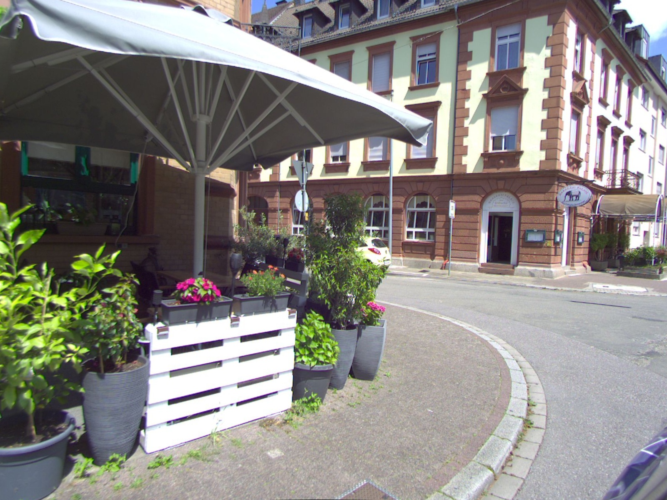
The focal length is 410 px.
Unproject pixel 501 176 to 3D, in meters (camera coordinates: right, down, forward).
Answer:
(7.10, -3.02, 17.74)

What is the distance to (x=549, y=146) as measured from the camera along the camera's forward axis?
55.1 feet

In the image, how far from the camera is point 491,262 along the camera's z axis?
59.6ft

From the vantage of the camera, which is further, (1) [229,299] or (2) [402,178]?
(2) [402,178]

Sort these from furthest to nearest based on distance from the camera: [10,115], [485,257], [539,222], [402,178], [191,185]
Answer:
[402,178] → [485,257] → [539,222] → [191,185] → [10,115]

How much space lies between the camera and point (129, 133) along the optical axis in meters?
5.48

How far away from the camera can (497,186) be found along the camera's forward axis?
17841mm

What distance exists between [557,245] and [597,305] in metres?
7.89

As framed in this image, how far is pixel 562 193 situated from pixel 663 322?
31.7ft

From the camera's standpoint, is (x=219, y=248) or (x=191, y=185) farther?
(x=219, y=248)

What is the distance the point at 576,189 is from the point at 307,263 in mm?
15906

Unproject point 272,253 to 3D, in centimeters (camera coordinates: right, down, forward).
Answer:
(-100, 6, 672)

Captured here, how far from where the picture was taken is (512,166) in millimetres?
17518

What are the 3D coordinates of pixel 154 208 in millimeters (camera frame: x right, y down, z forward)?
(-2630, -583, 5981)

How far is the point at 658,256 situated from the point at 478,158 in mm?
9095

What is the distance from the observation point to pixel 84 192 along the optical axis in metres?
5.81

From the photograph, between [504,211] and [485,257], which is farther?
[504,211]

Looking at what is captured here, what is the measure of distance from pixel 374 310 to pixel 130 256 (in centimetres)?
481

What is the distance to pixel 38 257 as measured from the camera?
507 cm

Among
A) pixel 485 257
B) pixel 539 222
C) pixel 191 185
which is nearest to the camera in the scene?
pixel 191 185

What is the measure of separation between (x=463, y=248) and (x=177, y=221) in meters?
14.8

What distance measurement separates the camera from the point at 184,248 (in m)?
6.37

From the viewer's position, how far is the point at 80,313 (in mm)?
5019
